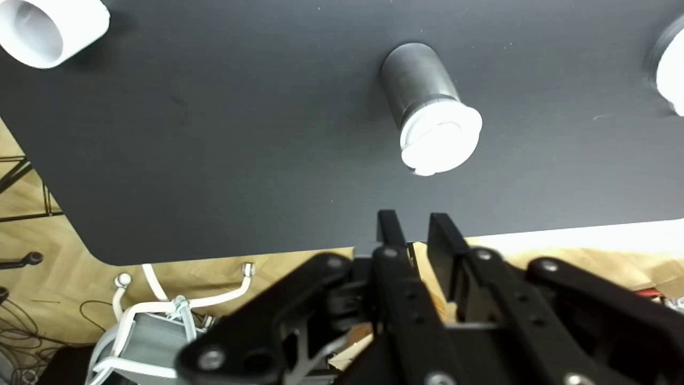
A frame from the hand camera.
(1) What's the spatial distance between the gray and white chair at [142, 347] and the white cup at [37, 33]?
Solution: 1235 millimeters
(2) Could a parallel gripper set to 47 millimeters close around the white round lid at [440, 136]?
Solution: No
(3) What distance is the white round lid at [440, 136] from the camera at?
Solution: 429 millimeters
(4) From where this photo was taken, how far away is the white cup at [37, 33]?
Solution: 526 millimeters
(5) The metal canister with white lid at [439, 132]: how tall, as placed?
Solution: 248 millimeters
